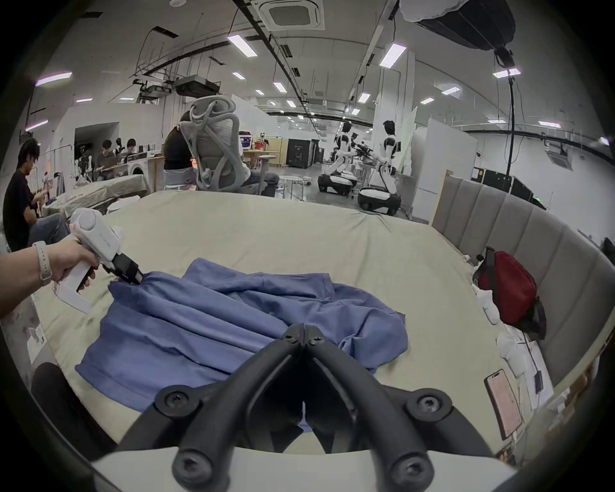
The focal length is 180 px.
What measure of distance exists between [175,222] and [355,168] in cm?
390.7

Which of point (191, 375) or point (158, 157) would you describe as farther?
point (158, 157)

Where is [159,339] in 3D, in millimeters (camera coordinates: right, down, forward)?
(-249, 156, 213)

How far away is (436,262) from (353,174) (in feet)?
12.09

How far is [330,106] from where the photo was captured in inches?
237.62

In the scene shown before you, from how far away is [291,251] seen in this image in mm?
533

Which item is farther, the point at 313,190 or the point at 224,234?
the point at 313,190

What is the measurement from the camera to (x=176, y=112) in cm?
441.9

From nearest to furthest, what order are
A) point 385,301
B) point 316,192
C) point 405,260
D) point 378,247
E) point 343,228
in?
point 385,301 < point 405,260 < point 378,247 < point 343,228 < point 316,192

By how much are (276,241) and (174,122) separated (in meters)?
7.91

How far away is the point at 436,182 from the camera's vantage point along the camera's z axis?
2.38 metres

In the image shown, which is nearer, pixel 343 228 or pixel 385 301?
pixel 385 301

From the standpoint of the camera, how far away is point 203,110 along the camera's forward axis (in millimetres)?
830

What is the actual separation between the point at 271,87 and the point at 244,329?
8.25m

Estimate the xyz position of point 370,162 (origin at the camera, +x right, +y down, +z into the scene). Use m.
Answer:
(1.206, -1.618, 3.149)

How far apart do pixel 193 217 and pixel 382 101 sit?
6.17 m

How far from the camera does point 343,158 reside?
3.34 meters

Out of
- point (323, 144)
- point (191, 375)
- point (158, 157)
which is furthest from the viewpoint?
point (323, 144)

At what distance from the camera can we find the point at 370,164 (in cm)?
319.1

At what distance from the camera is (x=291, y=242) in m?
0.58

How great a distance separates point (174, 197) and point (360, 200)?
2624 mm

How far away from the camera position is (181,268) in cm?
39.0

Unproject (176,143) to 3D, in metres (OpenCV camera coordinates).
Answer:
(-1.193, -0.944, 1.210)
